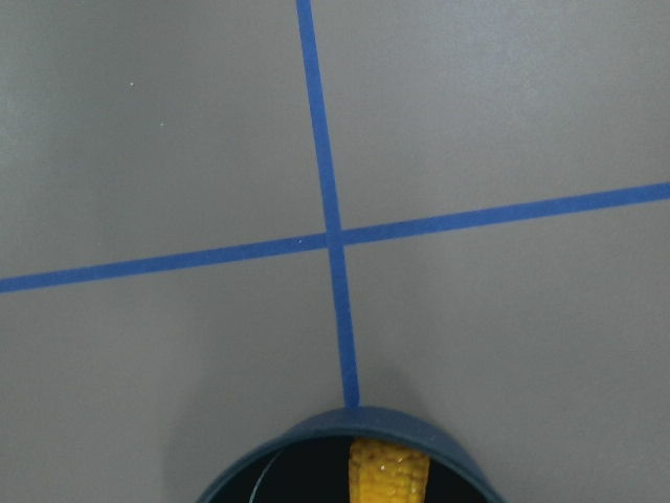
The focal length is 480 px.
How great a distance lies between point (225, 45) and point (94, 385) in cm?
24.7

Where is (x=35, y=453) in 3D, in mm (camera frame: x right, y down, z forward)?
(-198, 134, 318)

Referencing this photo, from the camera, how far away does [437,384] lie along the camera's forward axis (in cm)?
28.9

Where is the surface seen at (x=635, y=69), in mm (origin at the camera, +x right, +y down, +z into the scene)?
(185, -111, 296)

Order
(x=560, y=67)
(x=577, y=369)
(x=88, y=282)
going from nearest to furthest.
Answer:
1. (x=577, y=369)
2. (x=560, y=67)
3. (x=88, y=282)

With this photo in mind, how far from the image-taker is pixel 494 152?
30.1 cm

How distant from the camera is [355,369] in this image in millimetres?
296

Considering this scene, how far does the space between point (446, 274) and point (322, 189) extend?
9.5cm

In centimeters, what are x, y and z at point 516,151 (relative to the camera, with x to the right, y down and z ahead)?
(11.2, -6.1, 30.0)

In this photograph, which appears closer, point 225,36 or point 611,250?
point 611,250

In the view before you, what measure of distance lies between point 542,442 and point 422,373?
0.253 feet

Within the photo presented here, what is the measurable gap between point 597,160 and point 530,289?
3.49 inches

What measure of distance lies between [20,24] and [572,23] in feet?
1.293

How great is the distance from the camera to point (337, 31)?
327 millimetres

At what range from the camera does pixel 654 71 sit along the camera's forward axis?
0.294m

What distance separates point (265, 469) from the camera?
28.9 centimetres

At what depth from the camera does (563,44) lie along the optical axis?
0.998 feet

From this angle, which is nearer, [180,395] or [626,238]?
[626,238]

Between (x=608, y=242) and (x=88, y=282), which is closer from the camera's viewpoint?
(x=608, y=242)

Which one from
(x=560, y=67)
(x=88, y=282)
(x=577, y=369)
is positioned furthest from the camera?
(x=88, y=282)

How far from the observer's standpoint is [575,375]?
0.914 ft

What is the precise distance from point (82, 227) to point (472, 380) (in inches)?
10.91

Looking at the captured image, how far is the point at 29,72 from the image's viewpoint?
0.357 meters
